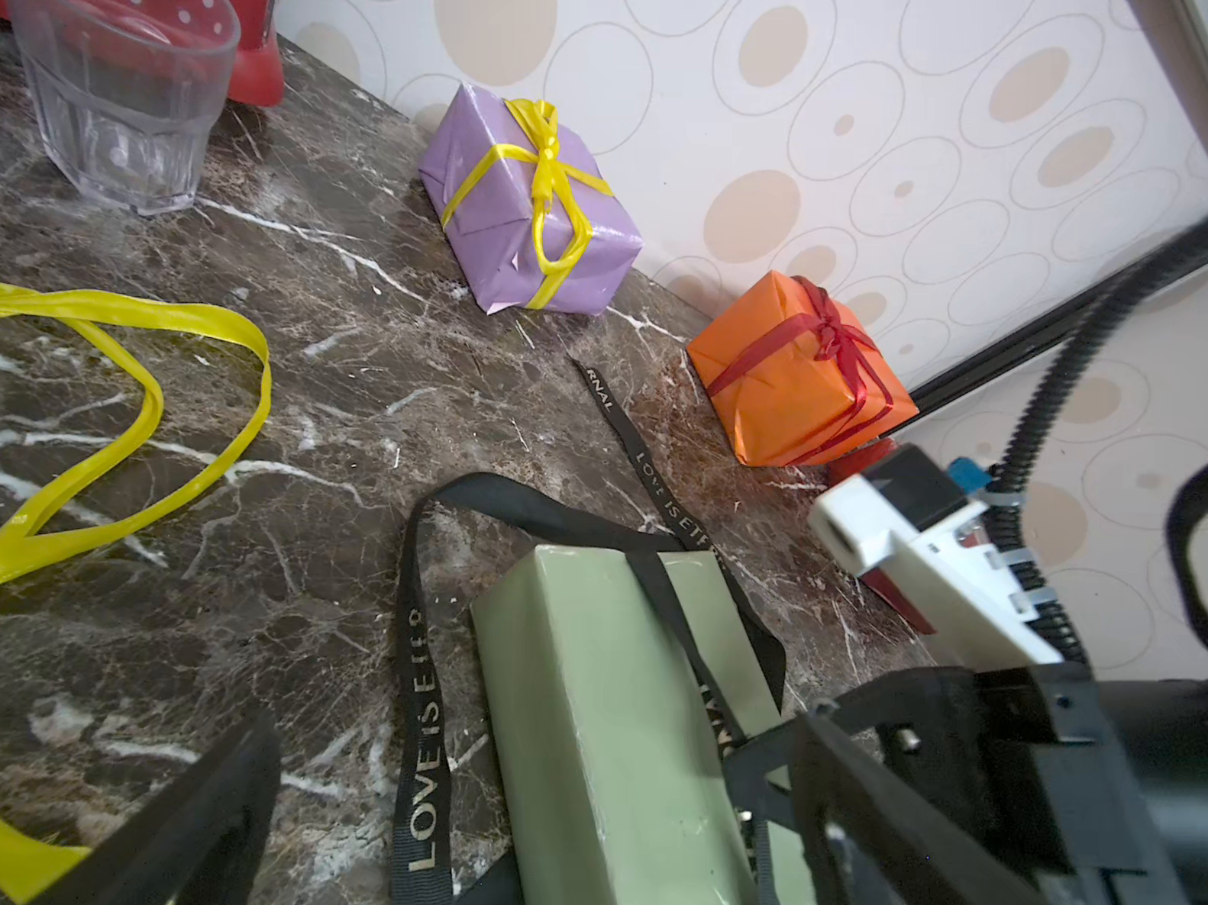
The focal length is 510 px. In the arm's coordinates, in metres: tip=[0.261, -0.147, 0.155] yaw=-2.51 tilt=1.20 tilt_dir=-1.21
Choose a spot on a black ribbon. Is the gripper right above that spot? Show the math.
Black ribbon: at (424, 737)
Spot straight below the gripper: (312, 811)
Offset right in the image ≈ 0.042 m
Offset up in the image ≈ 0.026 m
Image right, in the arm's axes = (cos(yaw), sin(yaw)) = (cos(-2.51), sin(-2.51)) = (-0.807, -0.590)
Image up, in the arm's axes = (-sin(yaw), cos(yaw)) = (0.590, -0.807)
Move = offset right × image right + offset up × image up = 0.042 × (-0.807, -0.590) + 0.026 × (0.590, -0.807) = (-0.019, -0.046) m
Goal = tip + move = (0.261, -0.147) + (-0.019, -0.046) = (0.242, -0.193) m
Length of the move = √((-0.019)² + (-0.046)²) = 0.050 m
Lined up (within 0.02 m)? 0.050 ≥ 0.02, so no
